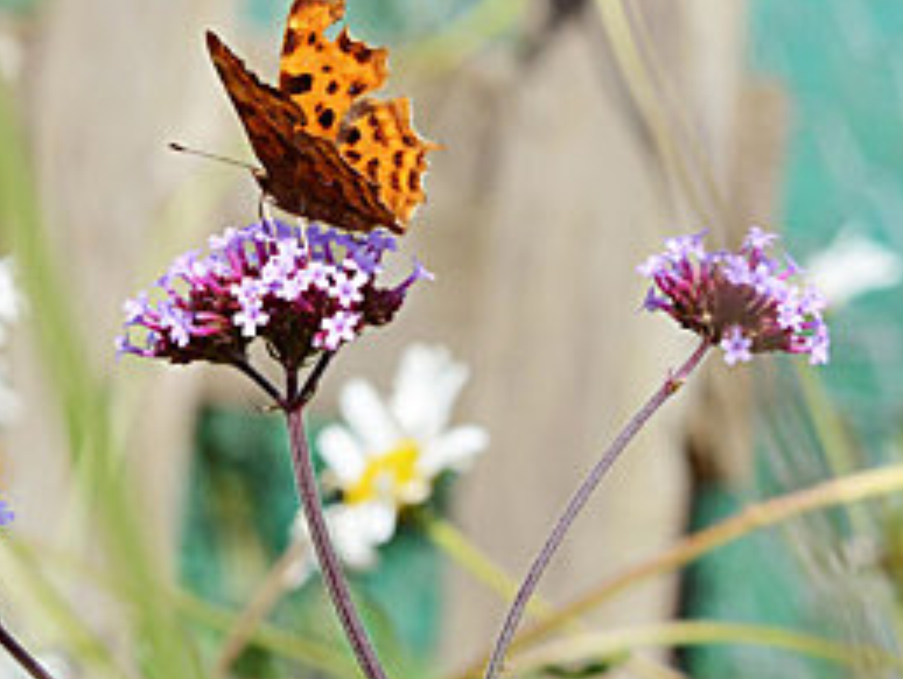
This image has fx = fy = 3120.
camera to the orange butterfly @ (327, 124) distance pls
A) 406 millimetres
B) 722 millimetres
A)
